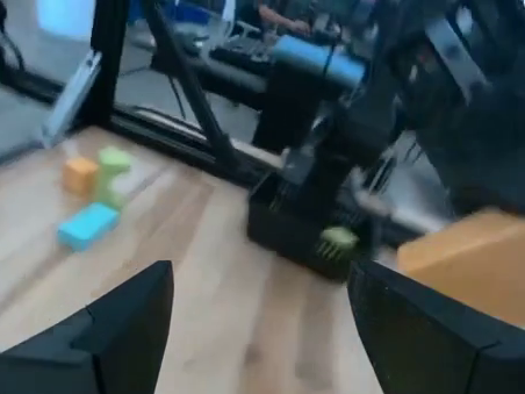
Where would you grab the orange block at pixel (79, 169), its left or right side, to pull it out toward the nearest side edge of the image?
Left.
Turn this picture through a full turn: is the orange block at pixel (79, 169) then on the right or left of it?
Left.
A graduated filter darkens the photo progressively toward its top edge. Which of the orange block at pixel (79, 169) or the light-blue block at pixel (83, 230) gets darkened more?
The orange block.
